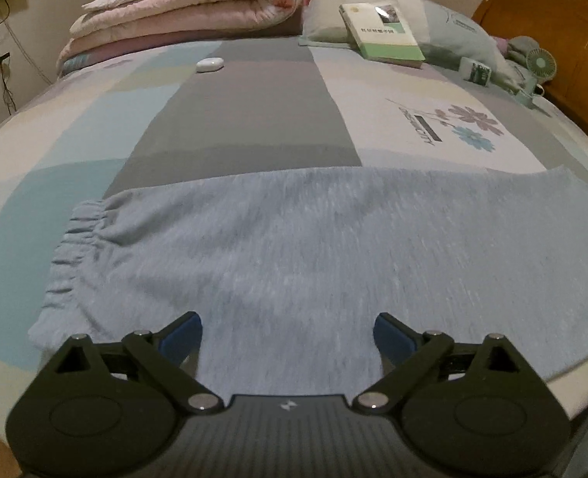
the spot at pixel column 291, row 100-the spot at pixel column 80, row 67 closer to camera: The spot at pixel column 291, row 100.
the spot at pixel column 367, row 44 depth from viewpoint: 57.5 cm.
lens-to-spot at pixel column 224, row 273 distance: 16.5 cm.
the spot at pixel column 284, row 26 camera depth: 72.8 cm.
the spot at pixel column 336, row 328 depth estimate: 14.8 cm.
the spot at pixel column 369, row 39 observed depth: 57.8 cm.
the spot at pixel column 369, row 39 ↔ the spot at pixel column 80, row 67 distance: 101.3 cm.
